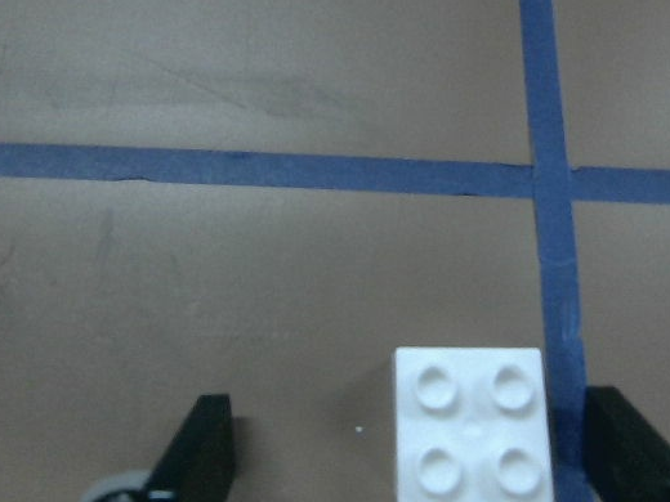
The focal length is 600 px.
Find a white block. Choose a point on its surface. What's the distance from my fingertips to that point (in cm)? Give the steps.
Where the fingertips would meet: at (402, 408), depth ≈ 16.0 cm
White block: at (472, 412), depth ≈ 12.8 cm
Ahead = object depth − fingertip depth = 12.8 − 16.0 = -3.2 cm
Right of the fingertips ≈ 1.3 cm
Down from the fingertips ≈ -1.1 cm
Total distance = √(ahead² + right² + down²) = √((-3.2)² + 1.3² + (-1.1)²) = 3.6 cm
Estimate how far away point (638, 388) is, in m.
0.15
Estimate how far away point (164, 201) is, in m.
0.16
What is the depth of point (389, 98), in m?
0.17
